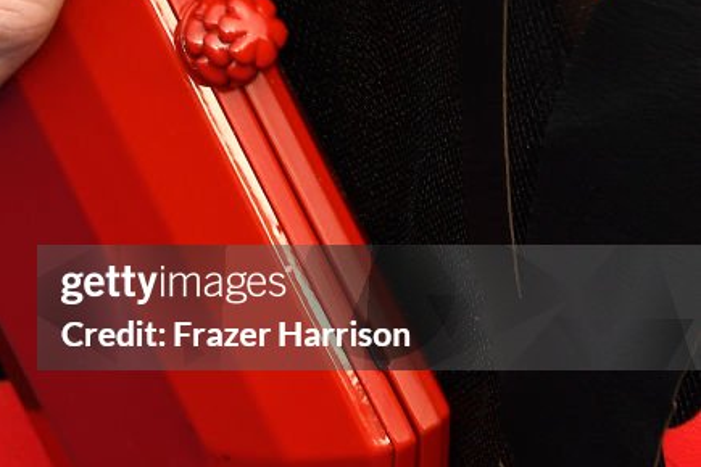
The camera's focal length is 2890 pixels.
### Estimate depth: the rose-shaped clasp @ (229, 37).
About 17.9 inches.

